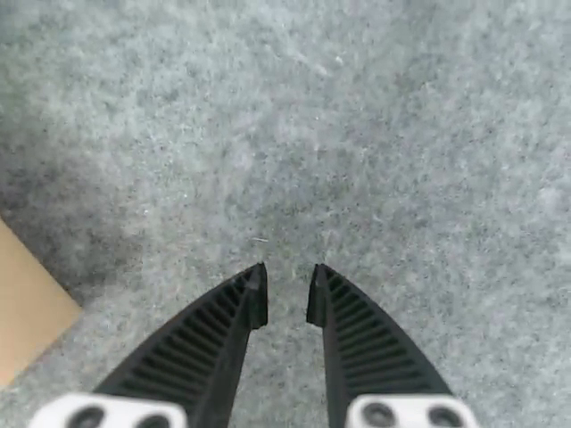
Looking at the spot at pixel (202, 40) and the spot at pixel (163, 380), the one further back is the spot at pixel (202, 40).
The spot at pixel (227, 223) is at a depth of 15 cm.
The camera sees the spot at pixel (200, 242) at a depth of 15 cm.
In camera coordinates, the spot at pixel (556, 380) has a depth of 16 cm.
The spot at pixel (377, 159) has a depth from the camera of 15 cm.
